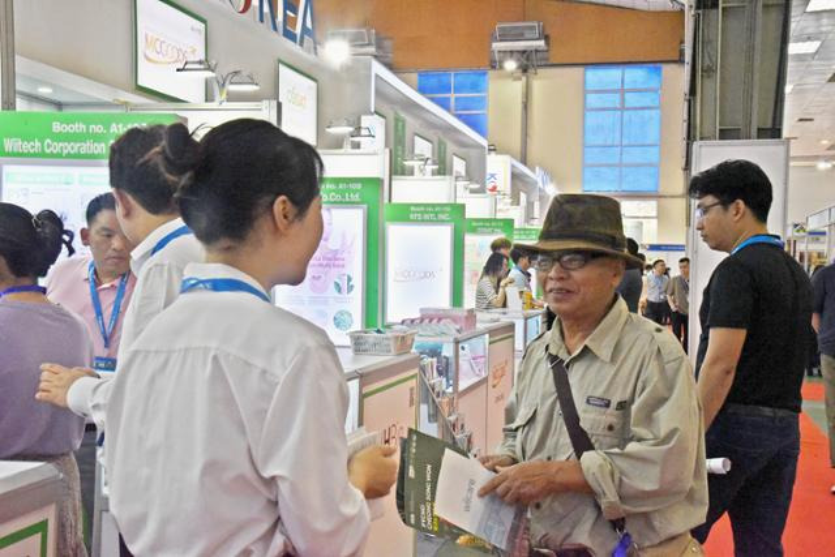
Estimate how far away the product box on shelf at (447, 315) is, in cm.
449.2
